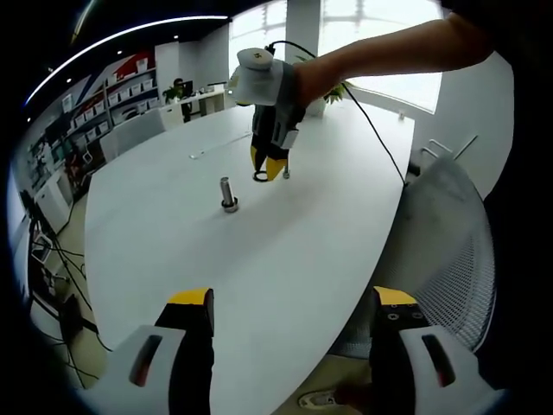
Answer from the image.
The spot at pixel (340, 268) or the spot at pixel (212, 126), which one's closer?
the spot at pixel (340, 268)
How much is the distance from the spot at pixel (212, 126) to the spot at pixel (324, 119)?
59.0 cm
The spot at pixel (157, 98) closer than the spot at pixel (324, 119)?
no
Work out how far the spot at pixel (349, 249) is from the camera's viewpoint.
27.8 cm
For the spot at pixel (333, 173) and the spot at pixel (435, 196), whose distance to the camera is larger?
the spot at pixel (333, 173)
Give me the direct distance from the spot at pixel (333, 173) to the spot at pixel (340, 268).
27.2 cm
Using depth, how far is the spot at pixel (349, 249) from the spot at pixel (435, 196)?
23.8 cm
